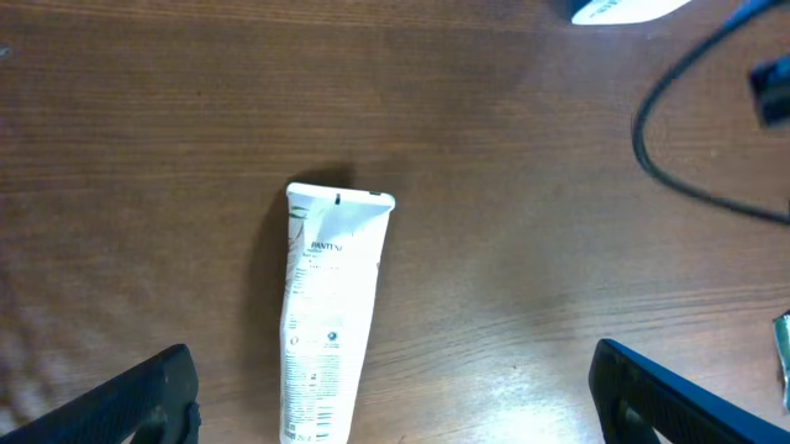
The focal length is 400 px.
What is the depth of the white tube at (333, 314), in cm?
27.3
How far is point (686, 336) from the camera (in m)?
0.41
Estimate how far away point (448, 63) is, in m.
0.30
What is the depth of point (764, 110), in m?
0.21
